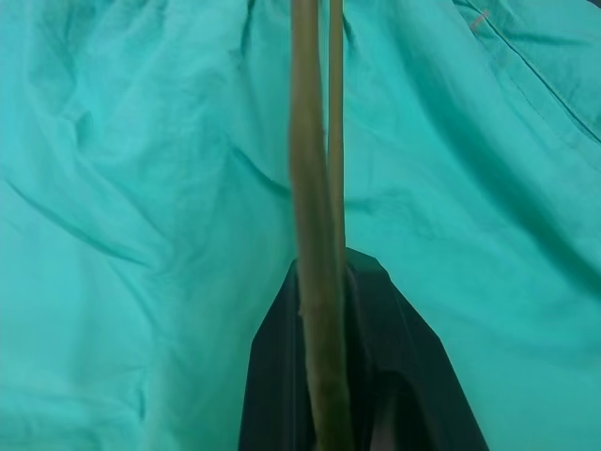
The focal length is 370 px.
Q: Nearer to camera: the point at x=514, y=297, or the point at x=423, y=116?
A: The point at x=514, y=297
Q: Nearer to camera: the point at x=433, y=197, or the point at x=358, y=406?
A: The point at x=358, y=406
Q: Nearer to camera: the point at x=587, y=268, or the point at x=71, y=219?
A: The point at x=587, y=268
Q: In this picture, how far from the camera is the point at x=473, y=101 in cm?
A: About 14.7 cm
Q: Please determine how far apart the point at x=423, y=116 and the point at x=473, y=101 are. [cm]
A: About 2.0 cm
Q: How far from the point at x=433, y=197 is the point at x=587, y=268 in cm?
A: About 5.7 cm
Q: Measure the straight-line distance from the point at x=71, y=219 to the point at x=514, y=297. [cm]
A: About 18.6 cm
